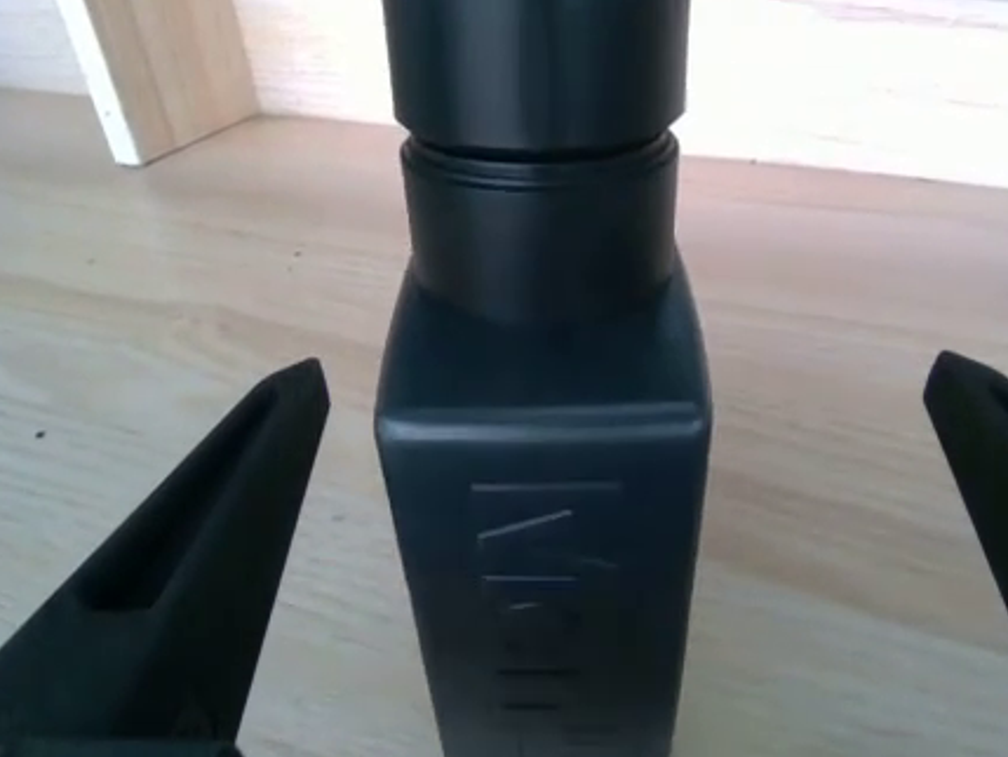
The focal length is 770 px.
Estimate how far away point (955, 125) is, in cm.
35.1
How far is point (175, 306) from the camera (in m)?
0.289
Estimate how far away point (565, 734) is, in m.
0.101
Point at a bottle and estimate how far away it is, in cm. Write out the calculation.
Location: (543, 480)
Endpoints: (379, 392), (710, 392)
Apparent size = 710 - 379 = 331 px
Real size ≈ 3.2 cm
Depth = focal length * real size / apparent size = 770 * 3.2 / 331 = 7.4 cm
